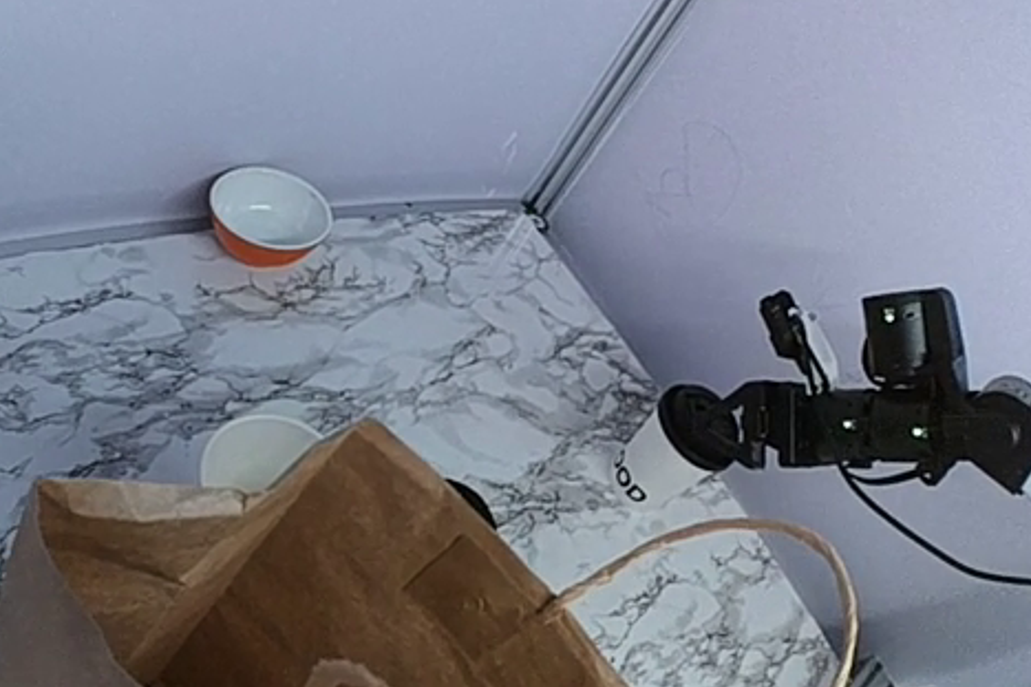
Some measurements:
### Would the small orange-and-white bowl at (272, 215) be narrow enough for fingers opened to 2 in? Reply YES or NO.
NO

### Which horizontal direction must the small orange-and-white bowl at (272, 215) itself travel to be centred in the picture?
right

